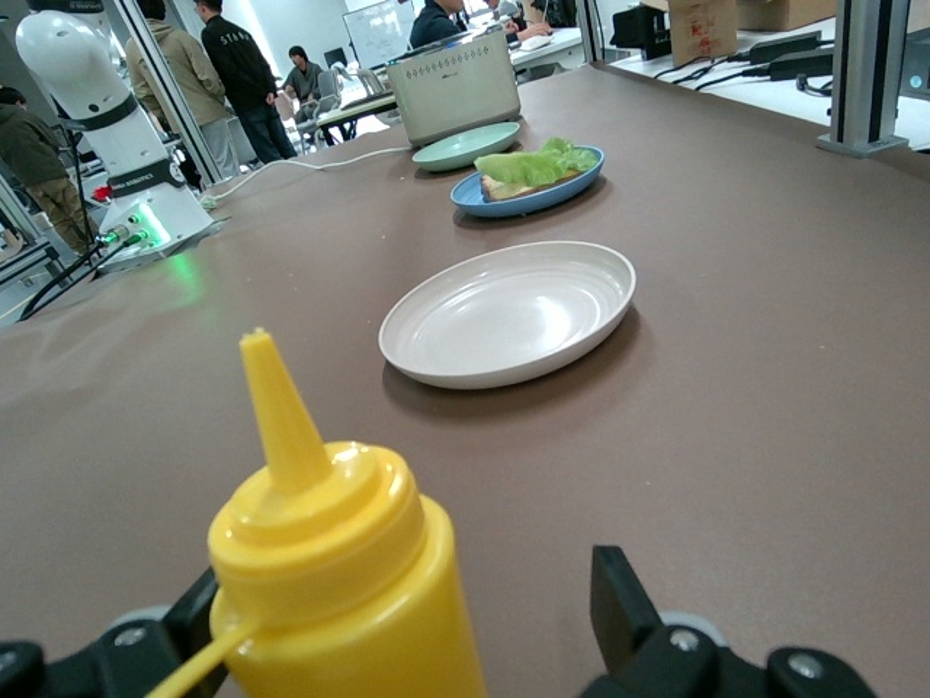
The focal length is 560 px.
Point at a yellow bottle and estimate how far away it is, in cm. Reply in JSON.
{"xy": [334, 556], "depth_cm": 10.4}
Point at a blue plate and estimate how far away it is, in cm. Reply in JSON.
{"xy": [557, 195], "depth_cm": 63.2}
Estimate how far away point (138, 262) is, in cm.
103.0
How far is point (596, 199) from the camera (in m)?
0.634
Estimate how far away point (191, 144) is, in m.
1.630
